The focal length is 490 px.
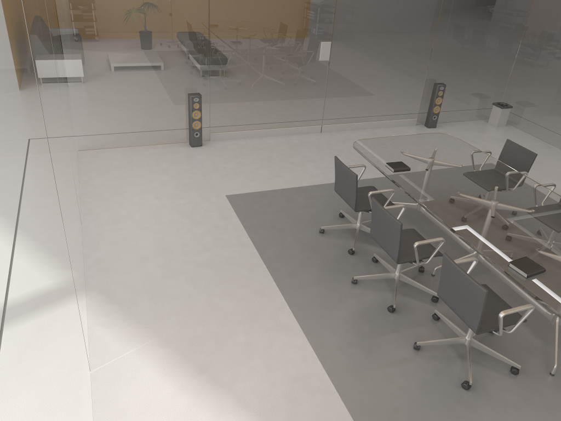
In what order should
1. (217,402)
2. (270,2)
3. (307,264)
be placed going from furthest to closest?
(270,2) → (307,264) → (217,402)

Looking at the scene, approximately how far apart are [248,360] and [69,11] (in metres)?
4.37

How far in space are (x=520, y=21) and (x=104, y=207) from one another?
6.87 meters

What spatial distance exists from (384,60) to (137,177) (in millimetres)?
3952

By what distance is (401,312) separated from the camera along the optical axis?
13.0 ft

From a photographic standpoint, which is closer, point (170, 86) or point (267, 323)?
point (267, 323)

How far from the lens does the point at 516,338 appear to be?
3784mm

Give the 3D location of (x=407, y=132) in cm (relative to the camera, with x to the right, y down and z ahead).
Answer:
(198, -121, 759)

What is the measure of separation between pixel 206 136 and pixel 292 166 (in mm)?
1368

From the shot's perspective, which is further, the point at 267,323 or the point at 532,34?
the point at 532,34

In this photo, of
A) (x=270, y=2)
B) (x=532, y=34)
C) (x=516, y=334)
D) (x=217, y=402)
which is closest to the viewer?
(x=217, y=402)

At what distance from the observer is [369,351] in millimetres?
3561

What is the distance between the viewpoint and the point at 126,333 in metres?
3.55

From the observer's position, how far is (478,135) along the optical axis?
304 inches

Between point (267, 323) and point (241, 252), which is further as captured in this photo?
point (241, 252)

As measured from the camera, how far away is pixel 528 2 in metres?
7.55

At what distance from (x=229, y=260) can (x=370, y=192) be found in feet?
4.64

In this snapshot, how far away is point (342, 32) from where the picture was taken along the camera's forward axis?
667cm

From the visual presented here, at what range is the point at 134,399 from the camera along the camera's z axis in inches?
121

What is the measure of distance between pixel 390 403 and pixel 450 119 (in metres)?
6.08

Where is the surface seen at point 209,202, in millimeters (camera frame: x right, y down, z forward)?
(-780, -93, 5297)

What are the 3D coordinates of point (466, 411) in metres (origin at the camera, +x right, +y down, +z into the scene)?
(1.21, 1.31, 3.16)

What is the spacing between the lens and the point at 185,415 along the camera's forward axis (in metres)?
3.00
